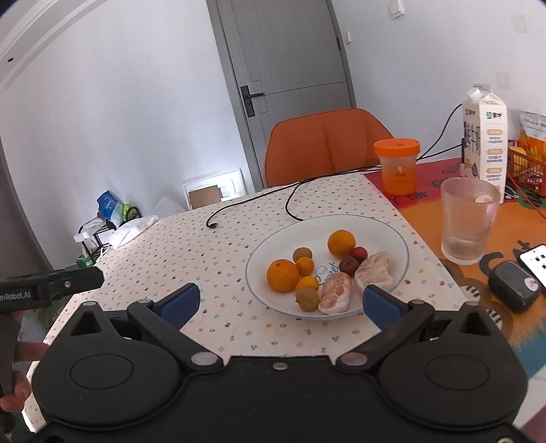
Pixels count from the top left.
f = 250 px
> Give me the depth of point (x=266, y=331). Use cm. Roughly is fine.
27 centimetres.
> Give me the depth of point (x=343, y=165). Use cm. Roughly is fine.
87 centimetres.
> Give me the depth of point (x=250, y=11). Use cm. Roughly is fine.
132 centimetres.
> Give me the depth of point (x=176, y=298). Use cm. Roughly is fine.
11 centimetres.
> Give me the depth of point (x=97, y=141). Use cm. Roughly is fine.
162 centimetres.
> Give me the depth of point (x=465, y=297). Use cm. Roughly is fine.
23 centimetres.
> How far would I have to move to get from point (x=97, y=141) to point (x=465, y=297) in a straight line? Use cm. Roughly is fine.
235 centimetres.
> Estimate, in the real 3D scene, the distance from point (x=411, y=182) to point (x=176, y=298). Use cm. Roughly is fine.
51 centimetres.
